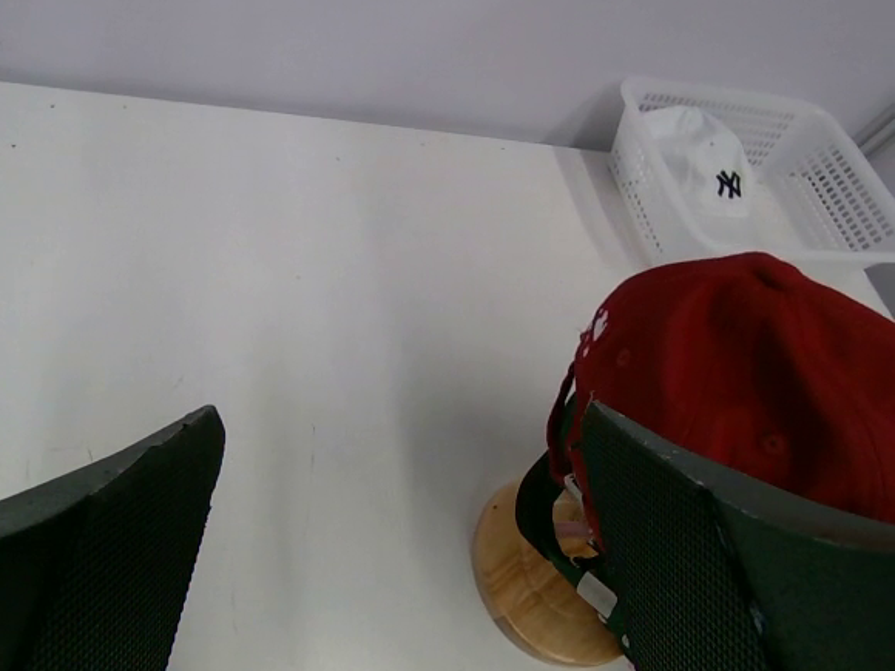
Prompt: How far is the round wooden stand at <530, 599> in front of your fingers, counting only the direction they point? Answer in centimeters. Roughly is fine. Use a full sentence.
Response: The along-axis distance from the fingertips to the round wooden stand at <530, 599> works out to 5 cm.

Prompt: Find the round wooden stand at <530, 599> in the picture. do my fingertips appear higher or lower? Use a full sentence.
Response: The fingertips are higher in the picture.

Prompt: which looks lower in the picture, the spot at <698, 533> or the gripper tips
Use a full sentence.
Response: The spot at <698, 533> is lower in the picture.

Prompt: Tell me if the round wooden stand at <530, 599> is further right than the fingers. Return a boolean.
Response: true

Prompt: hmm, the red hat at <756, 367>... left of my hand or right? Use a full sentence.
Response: In this image, the red hat at <756, 367> sits on the gripper's right.

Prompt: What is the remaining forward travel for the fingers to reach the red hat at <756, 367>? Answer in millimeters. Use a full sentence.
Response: Counting only the direction the gripper points, the red hat at <756, 367> is ahead of the jaw tips by 90 mm.

